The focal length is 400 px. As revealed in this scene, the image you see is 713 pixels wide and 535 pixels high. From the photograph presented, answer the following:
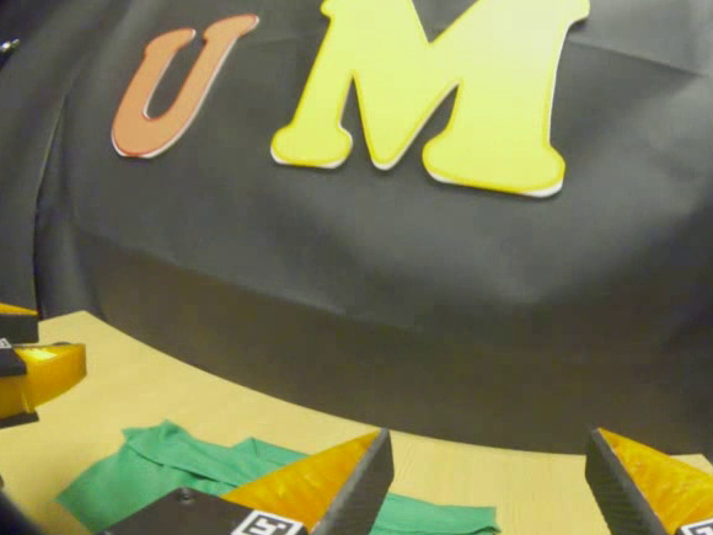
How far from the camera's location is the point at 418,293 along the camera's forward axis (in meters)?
0.41

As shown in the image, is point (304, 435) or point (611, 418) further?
point (304, 435)

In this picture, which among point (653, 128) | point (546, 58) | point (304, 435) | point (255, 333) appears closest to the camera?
point (653, 128)

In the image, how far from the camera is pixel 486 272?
0.38 meters

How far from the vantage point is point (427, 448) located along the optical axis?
0.45 metres

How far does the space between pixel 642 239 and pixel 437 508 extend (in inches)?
14.81

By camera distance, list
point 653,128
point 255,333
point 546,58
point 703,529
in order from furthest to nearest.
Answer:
point 255,333 > point 546,58 > point 653,128 > point 703,529

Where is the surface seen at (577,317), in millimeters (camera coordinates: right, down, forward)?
(218, 60, 347)

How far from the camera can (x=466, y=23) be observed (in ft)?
1.27

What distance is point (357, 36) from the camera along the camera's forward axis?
1.459 feet

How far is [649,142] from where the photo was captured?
29.8cm

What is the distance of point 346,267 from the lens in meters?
0.44

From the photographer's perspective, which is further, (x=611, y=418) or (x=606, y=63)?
(x=611, y=418)

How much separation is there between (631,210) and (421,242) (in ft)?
0.72

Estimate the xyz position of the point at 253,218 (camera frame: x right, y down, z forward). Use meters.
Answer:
(-0.134, -0.068, 0.489)

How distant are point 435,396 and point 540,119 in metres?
0.37

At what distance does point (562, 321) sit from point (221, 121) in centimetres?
54.1

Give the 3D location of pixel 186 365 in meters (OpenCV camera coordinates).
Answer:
(-0.298, 0.176, 0.599)

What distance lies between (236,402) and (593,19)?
28.92 inches

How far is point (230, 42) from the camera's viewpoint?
1.787ft

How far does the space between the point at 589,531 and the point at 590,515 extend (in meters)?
0.03

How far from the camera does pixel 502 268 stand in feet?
1.22
